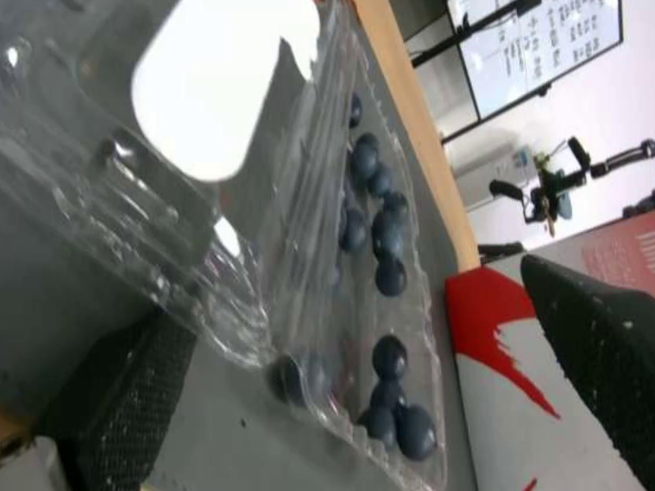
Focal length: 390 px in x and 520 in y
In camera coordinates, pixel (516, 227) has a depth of 329.1 cm.
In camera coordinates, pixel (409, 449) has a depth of 17.0 cm.
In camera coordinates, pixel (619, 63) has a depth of 245.6 cm.
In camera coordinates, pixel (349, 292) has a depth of 22.2 cm.
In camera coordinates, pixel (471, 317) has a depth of 41.5 cm.
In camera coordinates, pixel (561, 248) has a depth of 39.4 cm.
